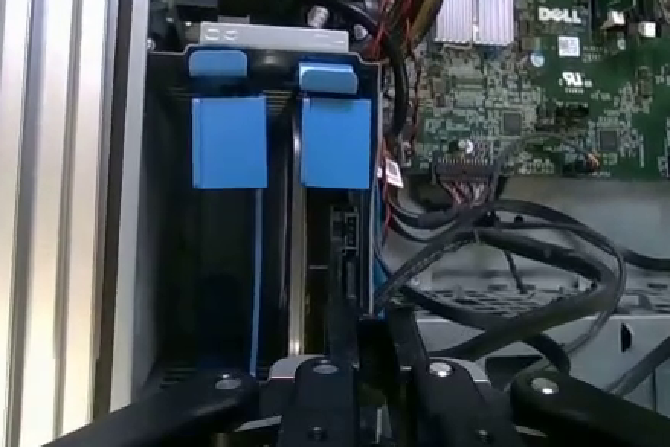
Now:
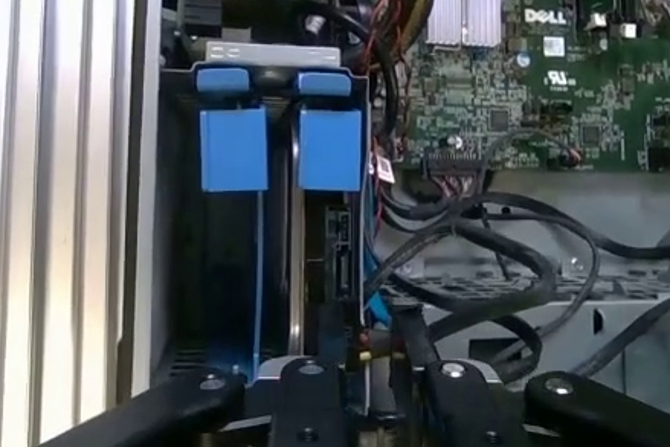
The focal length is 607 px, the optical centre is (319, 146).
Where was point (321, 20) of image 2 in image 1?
[324, 13]
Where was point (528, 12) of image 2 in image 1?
[542, 11]
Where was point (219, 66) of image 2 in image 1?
[214, 48]
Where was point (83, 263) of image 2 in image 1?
[68, 273]
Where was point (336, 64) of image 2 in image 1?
[345, 49]
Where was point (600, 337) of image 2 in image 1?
[629, 356]
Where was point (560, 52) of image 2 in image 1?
[576, 52]
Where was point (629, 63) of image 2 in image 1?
[648, 64]
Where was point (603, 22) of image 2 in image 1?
[621, 20]
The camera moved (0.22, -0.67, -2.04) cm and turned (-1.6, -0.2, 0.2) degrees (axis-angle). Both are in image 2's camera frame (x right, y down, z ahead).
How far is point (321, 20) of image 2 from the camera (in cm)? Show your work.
In image 1: (324, 13)
Lens distortion: small
Corrected for the turn = (324, 13) rotated by (1.6, 0.2, -0.2) degrees = (326, -5)
Shift in y = -5 - 20 = -25 px
Pixels from centre = -5 - 146 = -151 px
Depth = (focal length * move down - pixels from centre * move ahead) / shift = (607 * (-0.67) - (-151) * (-2.04)) / (-25) = (-406.69 - 308.04) / (-25) = -714.73 / (-25) = 28.6 cm
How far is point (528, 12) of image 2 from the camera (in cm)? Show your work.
In image 1: (542, 11)
Lens distortion: small
Corrected for the turn = (542, 11) rotated by (1.6, 0.2, -0.2) degrees = (545, -8)
Shift in y = -8 - 12 = -20 px
Pixels from centre = -8 - 146 = -154 px
Depth = (focal length * move down - pixels from centre * move ahead) / shift = (607 * (-0.67) - (-154) * (-2.04)) / (-20) = (-406.69 - 314.16) / (-20) = -720.85 / (-20) = 36.0 cm
